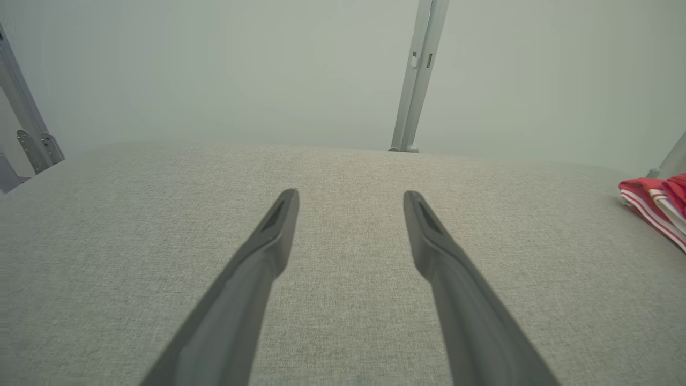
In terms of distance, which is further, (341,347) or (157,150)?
(157,150)

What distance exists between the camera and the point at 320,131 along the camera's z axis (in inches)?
29.37

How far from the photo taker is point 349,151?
0.449 m

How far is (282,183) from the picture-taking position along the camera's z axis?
0.326 m

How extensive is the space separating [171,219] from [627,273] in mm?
470

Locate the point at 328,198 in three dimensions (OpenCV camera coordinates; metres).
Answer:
(-0.016, 0.015, 0.308)

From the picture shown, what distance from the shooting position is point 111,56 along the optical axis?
59.4 centimetres

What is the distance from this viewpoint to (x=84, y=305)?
0.596 feet

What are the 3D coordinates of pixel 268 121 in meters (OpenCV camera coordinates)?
(-0.203, -0.177, 0.718)

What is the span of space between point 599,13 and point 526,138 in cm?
35.8

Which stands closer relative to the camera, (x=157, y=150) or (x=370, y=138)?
(x=157, y=150)

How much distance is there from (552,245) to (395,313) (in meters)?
0.204

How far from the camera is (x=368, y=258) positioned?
0.239m

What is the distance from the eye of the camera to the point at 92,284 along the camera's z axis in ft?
0.640

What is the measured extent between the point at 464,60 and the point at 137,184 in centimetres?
75.0

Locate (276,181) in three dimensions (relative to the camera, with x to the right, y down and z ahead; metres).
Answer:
(-0.082, -0.005, 0.329)

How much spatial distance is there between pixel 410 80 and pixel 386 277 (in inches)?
23.89

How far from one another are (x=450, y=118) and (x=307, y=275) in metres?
0.701

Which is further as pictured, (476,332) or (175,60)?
(175,60)

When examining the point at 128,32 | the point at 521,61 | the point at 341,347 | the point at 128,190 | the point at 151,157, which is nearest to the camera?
the point at 341,347

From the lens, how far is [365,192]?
325 millimetres

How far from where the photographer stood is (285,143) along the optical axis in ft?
2.478

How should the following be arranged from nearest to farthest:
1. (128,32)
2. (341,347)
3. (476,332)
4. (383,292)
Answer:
1. (476,332)
2. (341,347)
3. (383,292)
4. (128,32)
